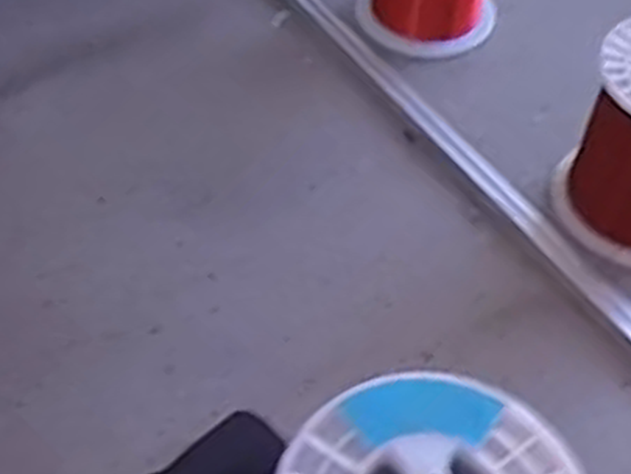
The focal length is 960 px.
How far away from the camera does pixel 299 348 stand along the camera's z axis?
3.635 ft

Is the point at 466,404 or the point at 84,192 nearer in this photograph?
the point at 466,404

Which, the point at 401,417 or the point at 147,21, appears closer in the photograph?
the point at 401,417

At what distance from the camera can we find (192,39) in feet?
4.532

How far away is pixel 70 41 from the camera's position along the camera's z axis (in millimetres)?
1361

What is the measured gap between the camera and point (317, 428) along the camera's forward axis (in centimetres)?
55.8

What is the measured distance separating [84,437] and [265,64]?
1.925 feet

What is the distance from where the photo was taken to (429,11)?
1361 mm

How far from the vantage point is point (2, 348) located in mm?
1097

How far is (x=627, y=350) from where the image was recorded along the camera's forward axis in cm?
110.0

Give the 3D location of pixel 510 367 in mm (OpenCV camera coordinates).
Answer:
(218, 145, 1094)

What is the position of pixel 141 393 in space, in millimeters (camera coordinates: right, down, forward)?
(-191, 170, 1072)

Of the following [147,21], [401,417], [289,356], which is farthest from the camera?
[147,21]

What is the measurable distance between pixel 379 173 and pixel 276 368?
0.959 feet

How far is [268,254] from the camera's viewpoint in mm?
1148

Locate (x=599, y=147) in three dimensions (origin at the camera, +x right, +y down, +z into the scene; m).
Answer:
(0.340, -0.108, 1.149)

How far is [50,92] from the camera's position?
51.60 inches

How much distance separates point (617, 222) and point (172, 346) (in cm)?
55.3

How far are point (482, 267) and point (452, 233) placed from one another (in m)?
0.055

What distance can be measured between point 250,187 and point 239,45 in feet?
0.896

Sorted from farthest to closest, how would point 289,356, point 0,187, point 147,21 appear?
point 147,21 → point 0,187 → point 289,356

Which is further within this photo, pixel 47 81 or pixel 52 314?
pixel 47 81

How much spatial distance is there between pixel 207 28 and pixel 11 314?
52.1 centimetres
